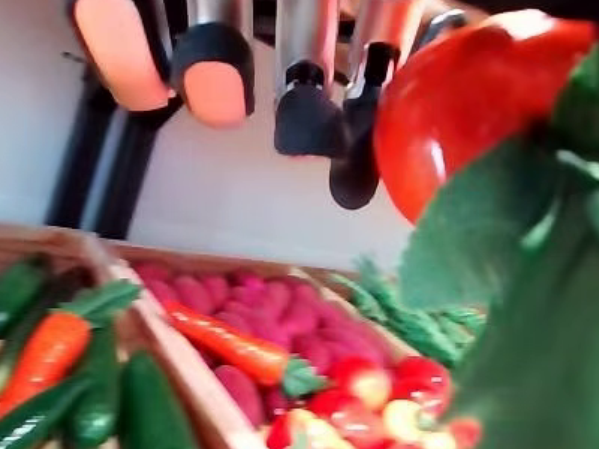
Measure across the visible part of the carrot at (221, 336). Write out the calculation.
Physical size ~ 18.3 cm
Opposite edges: (165, 304), (314, 391)
Size in the image = sqrt((314 - 165)**2 + (391 - 304)**2) = 173 px
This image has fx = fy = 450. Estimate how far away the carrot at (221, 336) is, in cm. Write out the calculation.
Depth = focal length * physical size / size in the image = 450 * 18.3 / 173 = 47.6 cm
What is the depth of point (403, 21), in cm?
12.7
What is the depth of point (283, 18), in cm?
12.6
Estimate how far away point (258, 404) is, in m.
0.418
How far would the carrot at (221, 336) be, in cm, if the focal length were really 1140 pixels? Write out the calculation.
Depth = focal length * physical size / size in the image = 1140 * 18.3 / 173 = 120.6 cm
